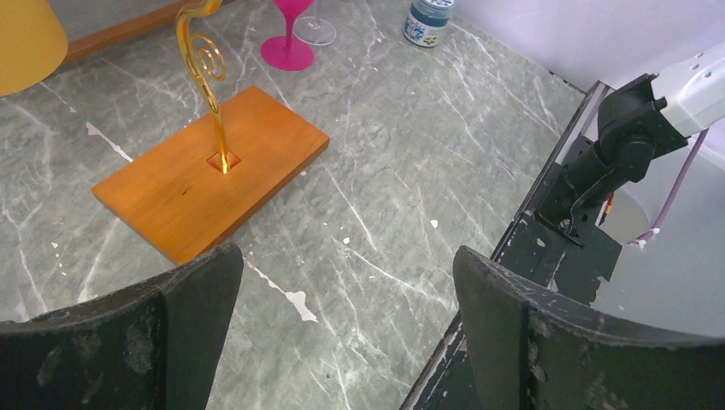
Q: What is the depth value of pixel column 592, row 278?
a) 42.3 centimeters b) 77.5 centimeters
A: a
Q: What distance is pixel column 150, row 129 from the camera at?
a) 23.3 centimeters b) 40.6 centimeters
A: b
Q: does the camera sit more than 20 centimeters from pixel column 231, row 339
a) Yes b) No
A: a
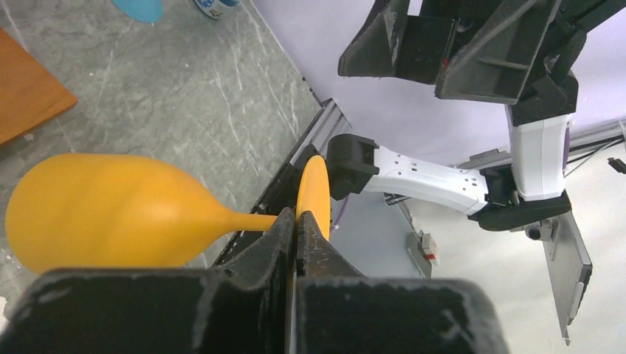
Q: What is the depth value of pixel column 147, row 91?
a) 73.6 centimeters b) 39.3 centimeters
A: b
Q: What distance is pixel column 209, row 48 from the camera at?
a) 49.7 centimeters b) 23.1 centimeters
A: a
Q: does the camera sit more than 100 centimeters from pixel column 313, row 111
a) No b) Yes
A: a
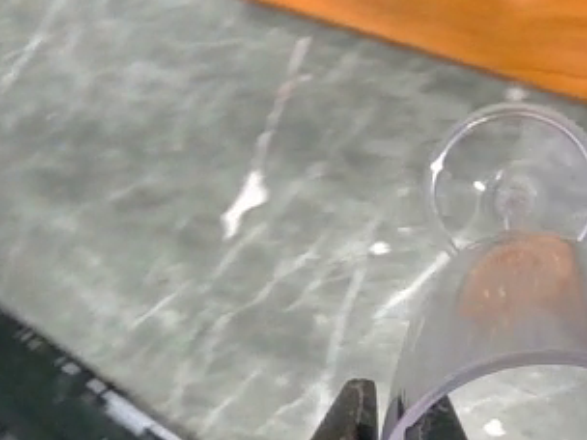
Q: What is the depth value of pixel column 188, row 346?
a) 28.2 centimeters b) 45.5 centimeters
A: b
Q: What distance is pixel column 414, row 149 from the camera at?
a) 67.3 centimeters b) 39.3 centimeters
A: b
Q: does the camera sit more than 25 centimeters from pixel column 60, row 323
a) Yes b) No
A: a
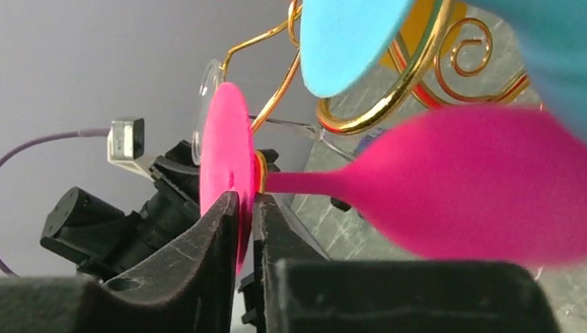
Q: What is the depth value of pixel column 58, row 153?
a) 37.7 centimeters b) 72.0 centimeters
A: b
Q: What distance is pixel column 245, row 0 from the camera at?
a) 34.7 centimeters b) 16.2 centimeters c) 74.2 centimeters d) 158.7 centimeters
A: c
Q: does the camera sit more than 50 centimeters from pixel column 38, row 26
a) Yes b) No
A: a
